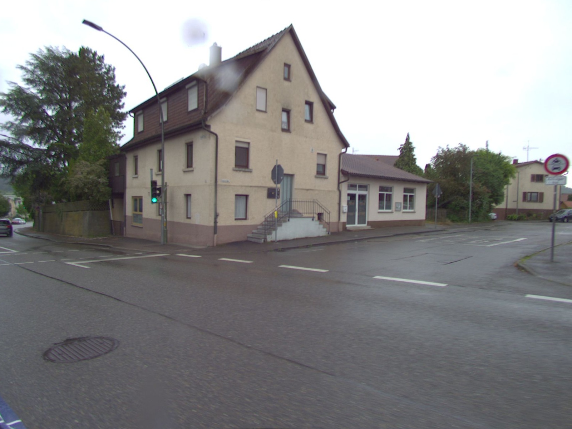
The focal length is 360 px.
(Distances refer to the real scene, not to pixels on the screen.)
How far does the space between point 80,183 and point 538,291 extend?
2681cm

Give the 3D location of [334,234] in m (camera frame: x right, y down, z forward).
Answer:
(2.83, 1.14, 21.35)

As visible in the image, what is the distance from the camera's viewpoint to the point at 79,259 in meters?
13.7

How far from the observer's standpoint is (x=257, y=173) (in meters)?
17.7

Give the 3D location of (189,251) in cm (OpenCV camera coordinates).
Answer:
(-426, 159, 1554)

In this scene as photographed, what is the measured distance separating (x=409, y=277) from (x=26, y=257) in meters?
15.2

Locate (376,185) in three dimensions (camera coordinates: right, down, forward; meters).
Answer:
(6.08, -1.91, 24.27)

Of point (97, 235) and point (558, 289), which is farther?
point (97, 235)

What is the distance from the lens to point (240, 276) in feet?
55.8

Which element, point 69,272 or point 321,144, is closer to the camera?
point 69,272

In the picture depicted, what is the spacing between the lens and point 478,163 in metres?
37.3

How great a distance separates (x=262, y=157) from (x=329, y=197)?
5.33 meters

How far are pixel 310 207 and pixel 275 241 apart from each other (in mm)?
3912

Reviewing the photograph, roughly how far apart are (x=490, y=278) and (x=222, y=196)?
1117cm

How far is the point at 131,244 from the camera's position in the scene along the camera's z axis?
20.5 m

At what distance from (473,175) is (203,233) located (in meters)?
32.8

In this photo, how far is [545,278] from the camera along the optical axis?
8476 mm

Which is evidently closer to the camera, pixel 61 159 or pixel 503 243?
pixel 503 243

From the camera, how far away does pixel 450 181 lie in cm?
3398

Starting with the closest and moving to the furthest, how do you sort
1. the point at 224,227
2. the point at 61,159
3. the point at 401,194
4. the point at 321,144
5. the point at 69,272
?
the point at 69,272 < the point at 224,227 < the point at 321,144 < the point at 401,194 < the point at 61,159

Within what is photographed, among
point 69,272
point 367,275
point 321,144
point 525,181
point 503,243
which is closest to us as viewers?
point 367,275

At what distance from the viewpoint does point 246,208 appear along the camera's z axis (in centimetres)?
1740

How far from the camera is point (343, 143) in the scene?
21.8 meters
